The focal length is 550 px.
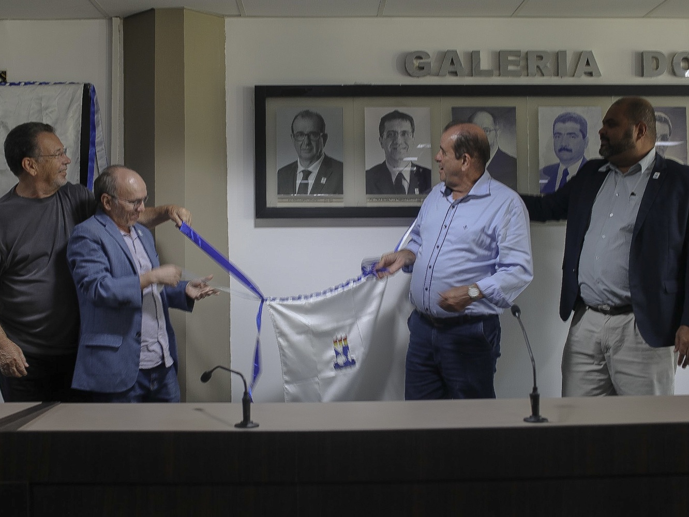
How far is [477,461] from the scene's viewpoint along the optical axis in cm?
133

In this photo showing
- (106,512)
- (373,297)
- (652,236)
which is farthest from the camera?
(373,297)

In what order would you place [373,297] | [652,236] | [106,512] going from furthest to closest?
[373,297] > [652,236] > [106,512]

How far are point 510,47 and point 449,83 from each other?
15.5 inches

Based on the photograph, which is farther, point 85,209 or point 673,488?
point 85,209

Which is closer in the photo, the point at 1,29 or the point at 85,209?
the point at 85,209

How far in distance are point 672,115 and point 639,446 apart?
2.34 meters

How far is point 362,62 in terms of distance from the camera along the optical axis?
302 cm

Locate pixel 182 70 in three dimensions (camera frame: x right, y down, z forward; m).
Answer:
(-0.85, -0.99, 2.88)

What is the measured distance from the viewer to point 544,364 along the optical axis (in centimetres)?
305

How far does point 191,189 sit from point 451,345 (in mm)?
1557

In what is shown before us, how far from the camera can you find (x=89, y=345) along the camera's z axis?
2.13 m

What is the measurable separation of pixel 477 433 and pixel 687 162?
2.50 meters

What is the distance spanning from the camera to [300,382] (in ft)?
8.75

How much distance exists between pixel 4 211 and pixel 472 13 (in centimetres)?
249

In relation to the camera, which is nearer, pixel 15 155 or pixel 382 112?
pixel 15 155

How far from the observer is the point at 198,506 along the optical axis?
4.27 feet

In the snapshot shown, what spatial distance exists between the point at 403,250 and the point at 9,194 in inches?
70.3

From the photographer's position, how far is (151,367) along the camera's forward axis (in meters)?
2.25

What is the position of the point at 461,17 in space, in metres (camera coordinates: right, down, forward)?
(0.64, -1.33, 3.03)

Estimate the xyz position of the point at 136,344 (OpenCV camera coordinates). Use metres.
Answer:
(-0.82, 0.34, 2.16)

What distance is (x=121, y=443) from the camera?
51.6 inches

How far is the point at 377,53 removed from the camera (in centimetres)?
302
